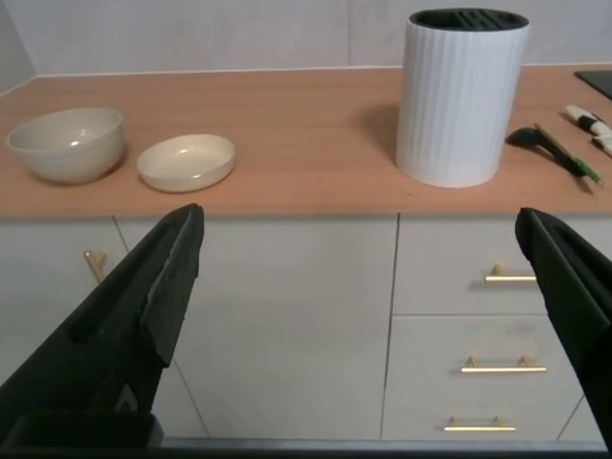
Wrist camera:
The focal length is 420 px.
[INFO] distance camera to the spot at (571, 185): 51.5 cm
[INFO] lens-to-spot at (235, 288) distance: 63.7 cm
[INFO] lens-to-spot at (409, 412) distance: 82.2 cm
